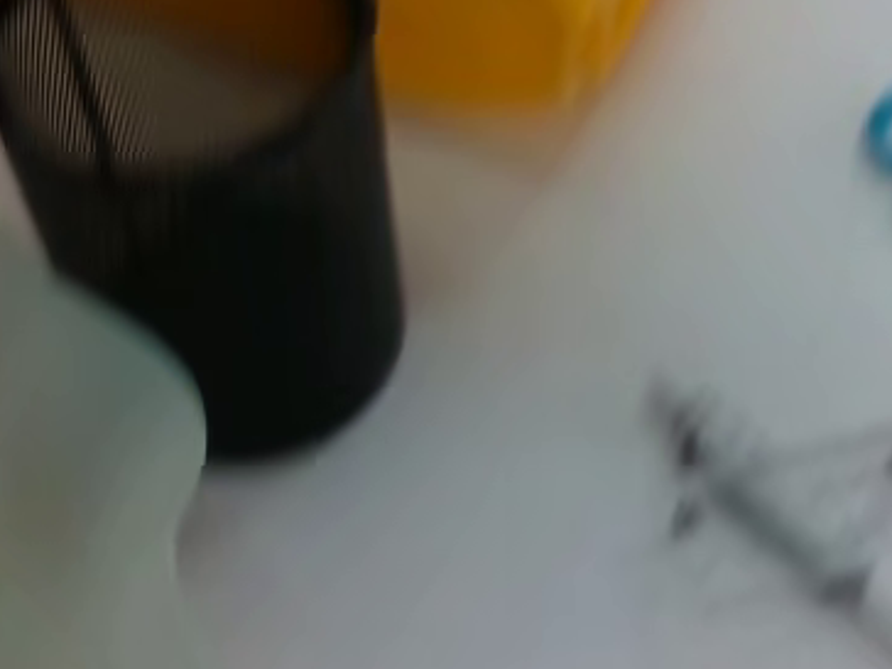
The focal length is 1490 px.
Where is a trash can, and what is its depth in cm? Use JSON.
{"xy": [175, 77], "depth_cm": 36.1}
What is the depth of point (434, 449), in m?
0.346
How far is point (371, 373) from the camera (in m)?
0.348
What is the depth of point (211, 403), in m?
0.327
